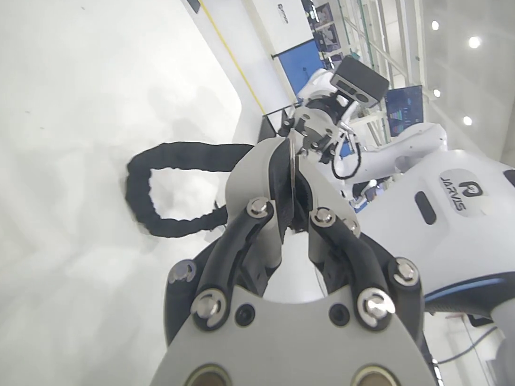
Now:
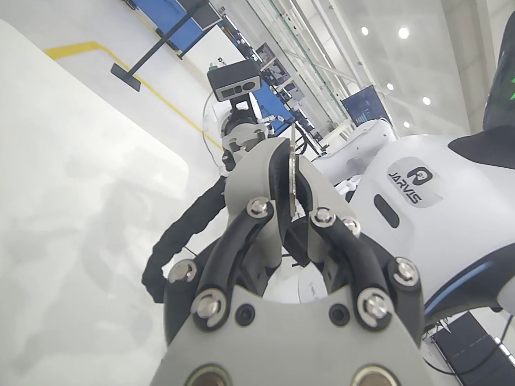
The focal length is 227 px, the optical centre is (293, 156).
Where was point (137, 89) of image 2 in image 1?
[196, 10]
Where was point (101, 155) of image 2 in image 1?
[180, 69]
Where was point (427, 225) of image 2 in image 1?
[463, 232]
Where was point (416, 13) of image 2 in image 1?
[496, 27]
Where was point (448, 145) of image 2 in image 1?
[504, 173]
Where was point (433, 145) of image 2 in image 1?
[489, 167]
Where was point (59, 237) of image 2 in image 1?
[143, 131]
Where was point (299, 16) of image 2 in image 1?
out of view
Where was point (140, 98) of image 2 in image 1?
[195, 21]
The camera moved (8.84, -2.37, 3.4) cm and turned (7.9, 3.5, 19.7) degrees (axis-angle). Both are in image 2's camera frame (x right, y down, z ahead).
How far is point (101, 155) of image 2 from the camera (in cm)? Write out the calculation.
Match in image 1: (180, 69)
Lens distortion: too large to triangulate
Depth ≈ 47.1 cm
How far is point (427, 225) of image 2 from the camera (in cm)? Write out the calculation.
Match in image 1: (463, 232)
Lens distortion: too large to triangulate
Depth ≈ 30.3 cm
